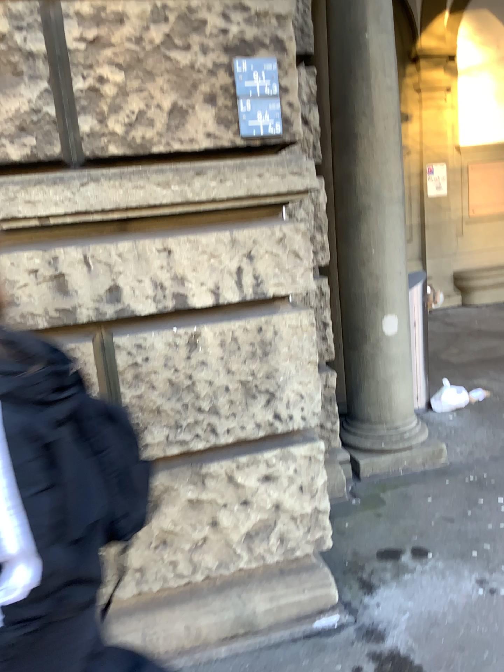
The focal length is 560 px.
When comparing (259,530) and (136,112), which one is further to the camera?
(259,530)

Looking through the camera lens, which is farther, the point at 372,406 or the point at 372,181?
the point at 372,406

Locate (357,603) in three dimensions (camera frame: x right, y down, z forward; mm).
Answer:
(429, 1113, 2248)

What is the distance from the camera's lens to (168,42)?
172cm

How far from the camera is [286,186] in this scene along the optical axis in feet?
6.05

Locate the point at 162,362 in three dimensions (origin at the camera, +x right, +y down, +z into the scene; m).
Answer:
(-0.30, 0.11, 1.88)

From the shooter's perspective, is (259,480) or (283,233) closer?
(283,233)

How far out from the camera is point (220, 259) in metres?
1.87

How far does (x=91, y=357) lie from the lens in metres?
1.34

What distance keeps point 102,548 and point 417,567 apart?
157cm

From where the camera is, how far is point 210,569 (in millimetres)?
2092

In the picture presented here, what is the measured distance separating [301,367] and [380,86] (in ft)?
6.09

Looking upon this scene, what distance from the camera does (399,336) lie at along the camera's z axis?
3.39 meters

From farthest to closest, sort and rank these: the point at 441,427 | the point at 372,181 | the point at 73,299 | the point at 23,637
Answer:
the point at 441,427, the point at 372,181, the point at 73,299, the point at 23,637

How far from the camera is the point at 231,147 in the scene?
5.97 feet

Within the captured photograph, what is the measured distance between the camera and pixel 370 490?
3131 millimetres

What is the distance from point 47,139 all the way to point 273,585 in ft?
5.87

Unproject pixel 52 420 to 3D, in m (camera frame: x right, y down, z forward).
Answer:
(-0.36, 0.17, 1.02)

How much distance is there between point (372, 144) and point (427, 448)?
1.86 m

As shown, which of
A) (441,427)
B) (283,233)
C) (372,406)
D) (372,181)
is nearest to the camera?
(283,233)

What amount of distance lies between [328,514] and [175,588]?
1103mm

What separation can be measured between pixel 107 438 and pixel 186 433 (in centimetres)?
76

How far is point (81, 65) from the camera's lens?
167 cm
